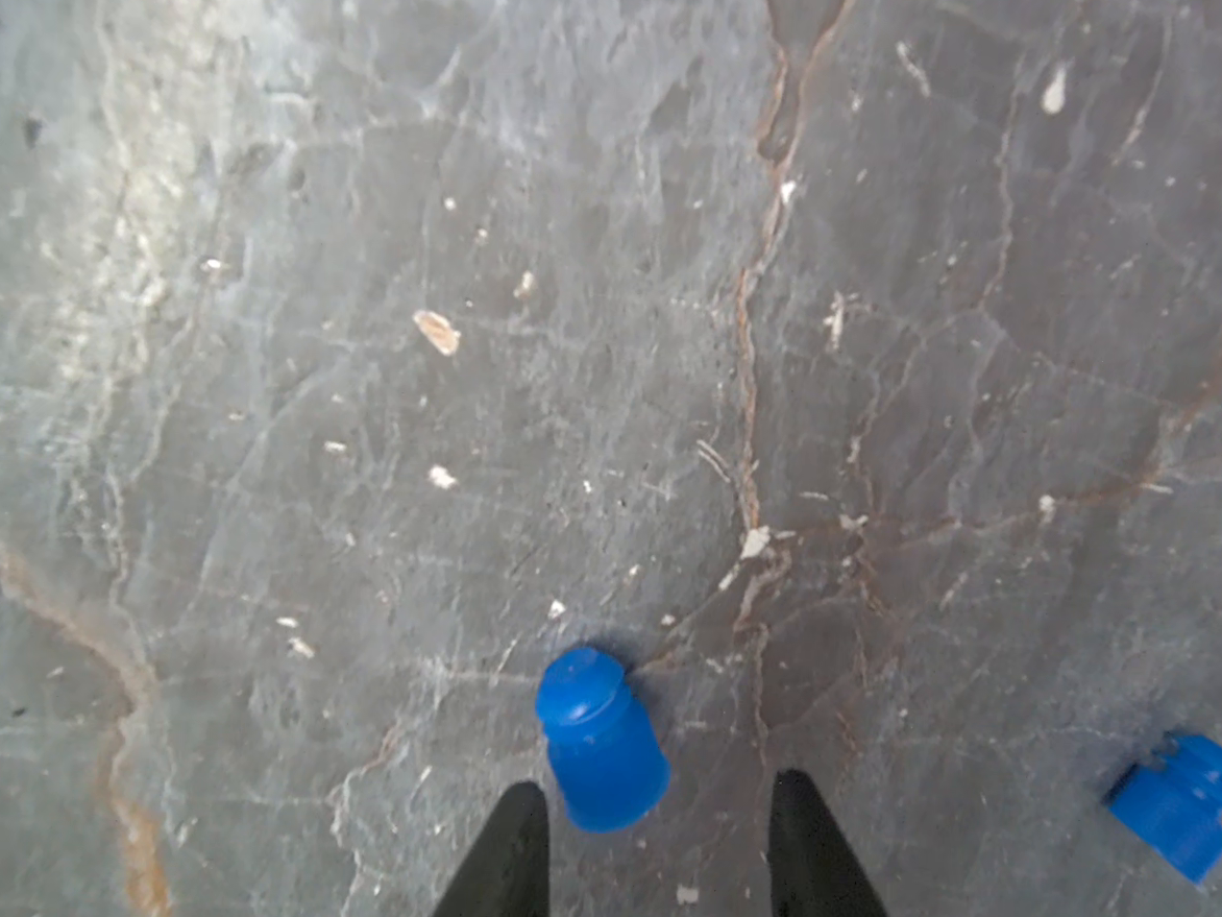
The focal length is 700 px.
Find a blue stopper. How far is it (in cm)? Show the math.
Position in the image: (612, 773)
Opposite edges: (562, 655), (632, 822)
Span in pixels = √((632 - 562)² + (822 - 655)²) = 181 px
Physical span ≈ 2.7 cm
Distance = focal length × physical span / span in pixels = 700 × 2.7 / 181 = 10.4 cm
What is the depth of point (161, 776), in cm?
10.5
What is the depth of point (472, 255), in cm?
9.0
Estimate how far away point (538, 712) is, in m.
0.11
